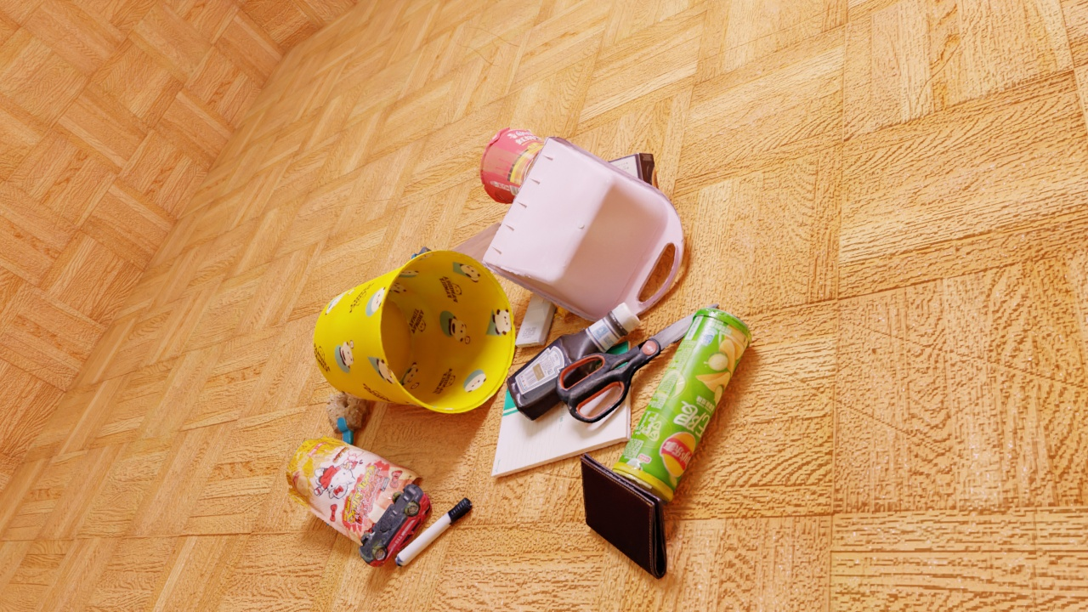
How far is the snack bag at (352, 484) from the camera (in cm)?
116.2
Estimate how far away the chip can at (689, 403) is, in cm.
86.5
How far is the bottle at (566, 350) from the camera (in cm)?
102.9
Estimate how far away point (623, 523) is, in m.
0.82
